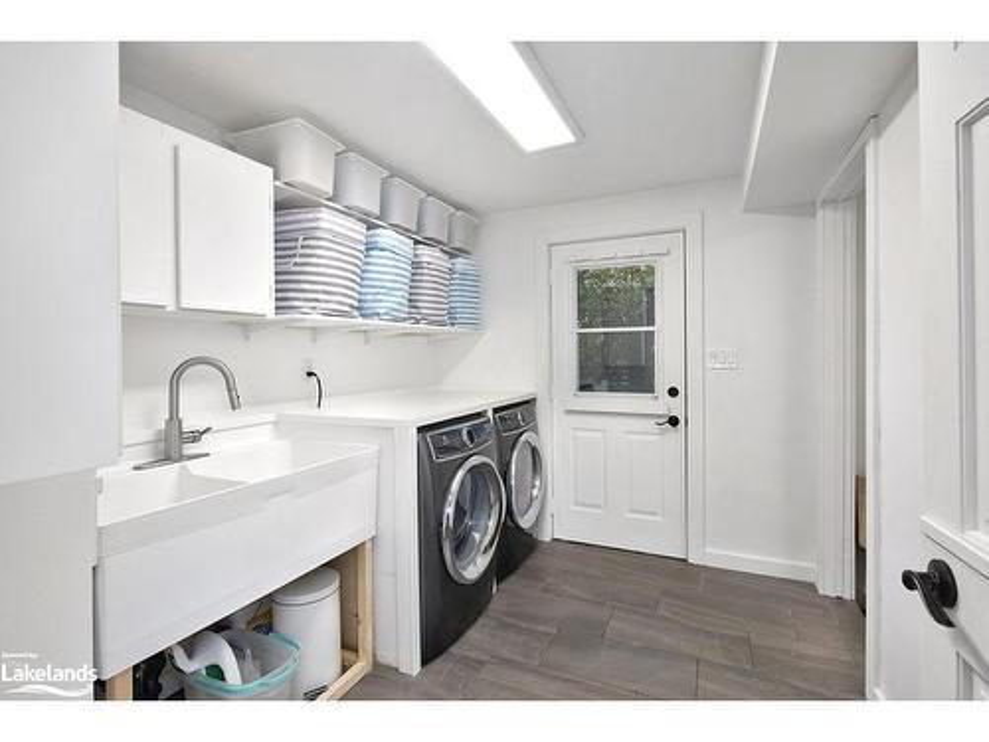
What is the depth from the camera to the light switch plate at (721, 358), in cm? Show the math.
Edges: (707, 359), (738, 359)
Real span parallel to the image plane: about 18.2 cm
Span in the image = 738 - 707 = 31 px
Focal length: about 470 px
Depth = focal length * real span / span in the image = 470 * 18.2 / 31 = 275.9 cm
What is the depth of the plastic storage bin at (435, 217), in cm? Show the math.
Edges: (435, 197), (435, 242)
Real span parallel to the image plane: about 26.4 cm
Span in the image = 242 - 197 = 45 px
Depth = focal length * real span / span in the image = 470 * 26.4 / 45 = 275.7 cm
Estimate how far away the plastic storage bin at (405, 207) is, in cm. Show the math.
Edges: (405, 180), (396, 227)
Real span parallel to the image plane: about 24.7 cm
Span in the image = sqrt((405 - 396)^2 + (227 - 180)^2) = 48 px
Depth = focal length * real span / span in the image = 470 * 24.7 / 48 = 241.9 cm
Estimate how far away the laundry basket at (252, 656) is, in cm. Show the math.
Edges: (181, 673), (297, 673)
Real span parallel to the image plane: about 35.3 cm
Span in the image = 297 - 181 = 116 px
Depth = focal length * real span / span in the image = 470 * 35.3 / 116 = 143.0 cm
